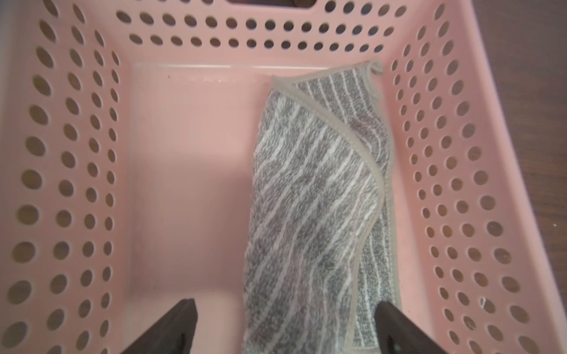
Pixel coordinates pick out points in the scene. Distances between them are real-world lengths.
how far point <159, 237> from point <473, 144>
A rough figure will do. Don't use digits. nine inches
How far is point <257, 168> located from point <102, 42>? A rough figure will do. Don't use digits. six inches
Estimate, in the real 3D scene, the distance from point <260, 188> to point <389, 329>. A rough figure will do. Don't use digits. five inches
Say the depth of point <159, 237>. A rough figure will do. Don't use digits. six inches
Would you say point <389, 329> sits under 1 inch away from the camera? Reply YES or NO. NO
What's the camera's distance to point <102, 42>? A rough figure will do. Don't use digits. six inches
